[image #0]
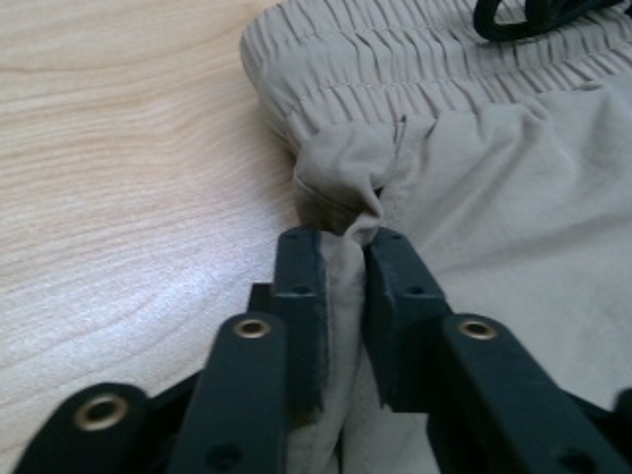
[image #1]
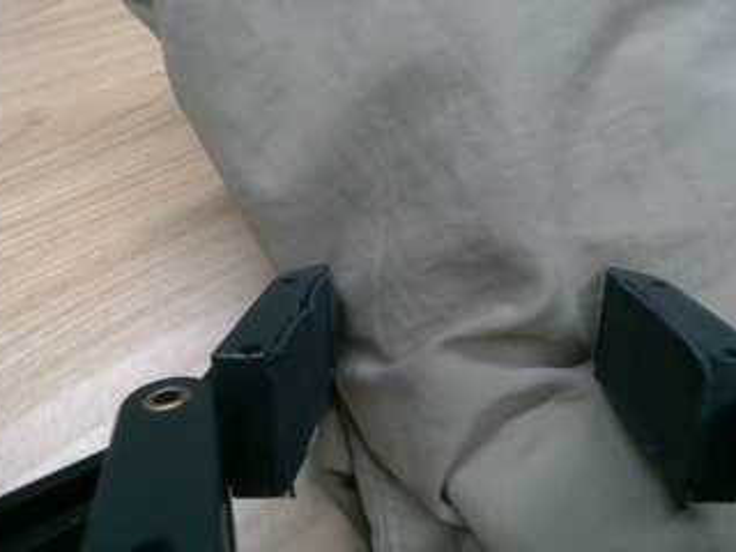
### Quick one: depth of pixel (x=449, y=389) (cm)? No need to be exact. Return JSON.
{"answer_cm": 8}

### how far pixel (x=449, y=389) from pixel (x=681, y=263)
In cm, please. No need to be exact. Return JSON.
{"answer_cm": 5}

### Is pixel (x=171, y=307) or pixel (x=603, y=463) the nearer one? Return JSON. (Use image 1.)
{"answer": "pixel (x=603, y=463)"}

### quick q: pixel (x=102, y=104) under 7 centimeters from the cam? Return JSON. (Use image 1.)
{"answer": false}

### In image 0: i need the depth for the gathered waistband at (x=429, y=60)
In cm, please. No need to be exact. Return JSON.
{"answer_cm": 15}

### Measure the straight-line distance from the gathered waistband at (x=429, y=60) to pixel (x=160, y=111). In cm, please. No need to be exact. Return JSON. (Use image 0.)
{"answer_cm": 9}

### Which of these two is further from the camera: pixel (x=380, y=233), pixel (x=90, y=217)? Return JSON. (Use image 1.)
{"answer": "pixel (x=90, y=217)"}

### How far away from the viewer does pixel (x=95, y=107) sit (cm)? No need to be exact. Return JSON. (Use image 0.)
{"answer_cm": 13}

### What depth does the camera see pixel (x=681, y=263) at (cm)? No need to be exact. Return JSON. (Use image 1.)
{"answer_cm": 9}

